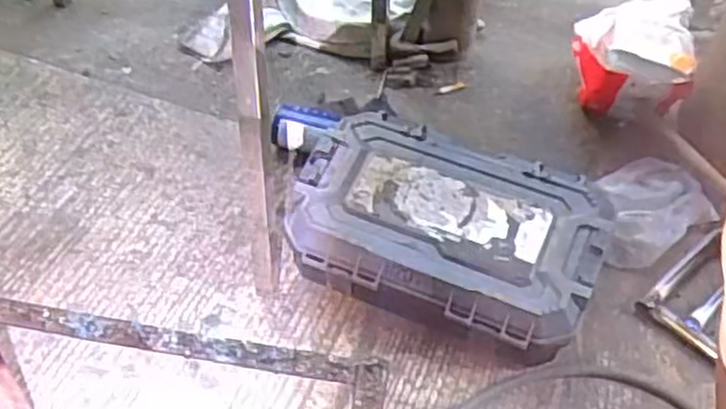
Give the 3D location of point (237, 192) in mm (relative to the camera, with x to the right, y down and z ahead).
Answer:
(-180, -17, 1080)

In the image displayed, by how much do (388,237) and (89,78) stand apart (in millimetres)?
654

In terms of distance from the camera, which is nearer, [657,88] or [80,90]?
[657,88]

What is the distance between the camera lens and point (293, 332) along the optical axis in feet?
3.050

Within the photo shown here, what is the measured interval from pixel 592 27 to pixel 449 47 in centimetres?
22.1

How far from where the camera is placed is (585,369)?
911 mm

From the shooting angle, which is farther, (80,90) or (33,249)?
(80,90)

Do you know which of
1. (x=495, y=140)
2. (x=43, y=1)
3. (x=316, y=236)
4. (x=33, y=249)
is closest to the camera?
(x=316, y=236)

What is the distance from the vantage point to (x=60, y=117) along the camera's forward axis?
3.870 feet

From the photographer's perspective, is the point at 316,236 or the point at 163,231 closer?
the point at 316,236

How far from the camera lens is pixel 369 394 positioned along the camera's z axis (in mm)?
564

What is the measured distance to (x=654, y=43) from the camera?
1068mm

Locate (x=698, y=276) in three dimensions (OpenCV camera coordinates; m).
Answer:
(0.446, 0.095, 1.000)

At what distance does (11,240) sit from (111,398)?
297 mm

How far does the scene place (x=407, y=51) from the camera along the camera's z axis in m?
1.198

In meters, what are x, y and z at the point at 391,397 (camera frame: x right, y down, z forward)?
(0.033, 0.226, 0.878)

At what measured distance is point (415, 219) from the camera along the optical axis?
892mm

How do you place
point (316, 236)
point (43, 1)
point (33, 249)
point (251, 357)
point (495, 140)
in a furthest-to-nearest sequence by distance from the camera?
point (43, 1) → point (495, 140) → point (33, 249) → point (316, 236) → point (251, 357)

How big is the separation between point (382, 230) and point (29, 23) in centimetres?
84.7

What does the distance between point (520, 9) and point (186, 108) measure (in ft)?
2.121

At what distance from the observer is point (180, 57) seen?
4.272ft

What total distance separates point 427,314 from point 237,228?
29.3cm

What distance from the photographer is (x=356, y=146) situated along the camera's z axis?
0.953m
